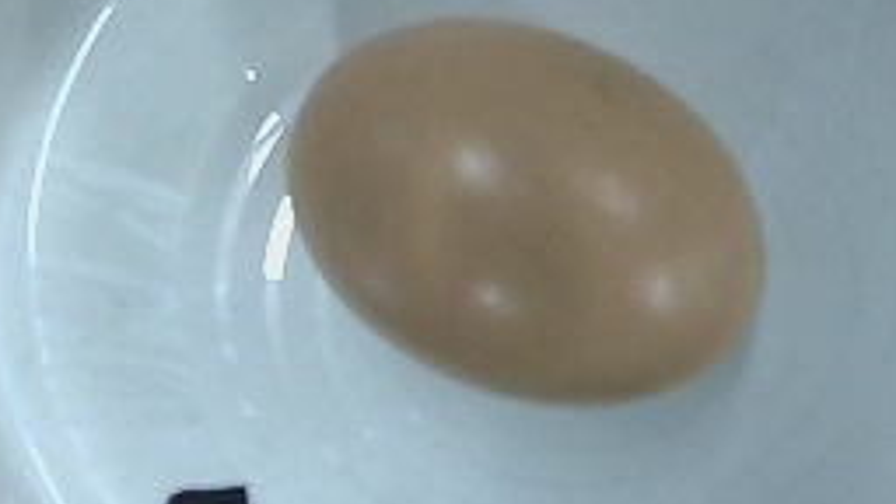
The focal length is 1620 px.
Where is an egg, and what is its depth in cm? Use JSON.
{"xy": [516, 204], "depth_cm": 21.2}
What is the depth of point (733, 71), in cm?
20.7
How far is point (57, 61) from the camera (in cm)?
20.2
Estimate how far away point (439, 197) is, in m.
0.212
